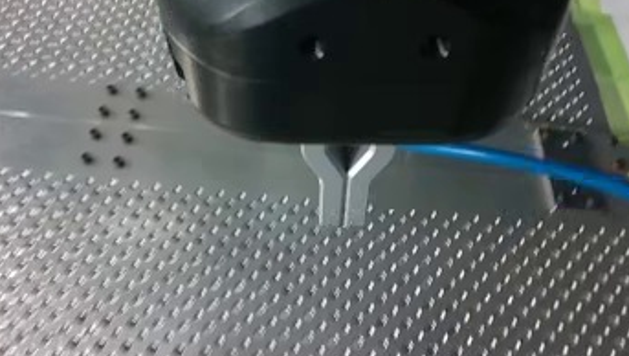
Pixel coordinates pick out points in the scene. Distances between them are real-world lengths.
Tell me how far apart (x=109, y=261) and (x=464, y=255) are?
0.310 meters

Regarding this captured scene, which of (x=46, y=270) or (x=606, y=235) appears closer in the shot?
(x=46, y=270)

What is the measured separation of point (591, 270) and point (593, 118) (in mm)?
192

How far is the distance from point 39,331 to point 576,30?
0.674m

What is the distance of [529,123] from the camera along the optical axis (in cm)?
60.3

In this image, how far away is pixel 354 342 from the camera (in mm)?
451

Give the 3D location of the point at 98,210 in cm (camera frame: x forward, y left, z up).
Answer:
(49.5, 19.3, -2.9)

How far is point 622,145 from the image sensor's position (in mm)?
596

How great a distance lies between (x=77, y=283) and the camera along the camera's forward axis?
45.6 centimetres

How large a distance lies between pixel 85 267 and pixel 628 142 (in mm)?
553

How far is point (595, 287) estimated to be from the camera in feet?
1.635

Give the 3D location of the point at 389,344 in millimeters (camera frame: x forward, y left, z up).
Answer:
(450, -61, -134)

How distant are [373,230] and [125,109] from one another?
27.8 cm

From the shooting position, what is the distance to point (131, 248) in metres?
0.476

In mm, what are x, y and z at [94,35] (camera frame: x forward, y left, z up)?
(620, 245, 159)

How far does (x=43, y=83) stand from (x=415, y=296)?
0.428 metres

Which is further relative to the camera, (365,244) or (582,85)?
(582,85)

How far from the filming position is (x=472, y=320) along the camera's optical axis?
46.8cm

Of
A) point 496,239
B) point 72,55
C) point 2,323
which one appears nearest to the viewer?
point 2,323

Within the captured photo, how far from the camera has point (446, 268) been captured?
0.493 metres

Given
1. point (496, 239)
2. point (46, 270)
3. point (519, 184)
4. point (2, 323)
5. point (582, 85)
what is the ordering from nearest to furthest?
point (2, 323) < point (46, 270) < point (496, 239) < point (519, 184) < point (582, 85)

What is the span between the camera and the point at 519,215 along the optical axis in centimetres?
53.4
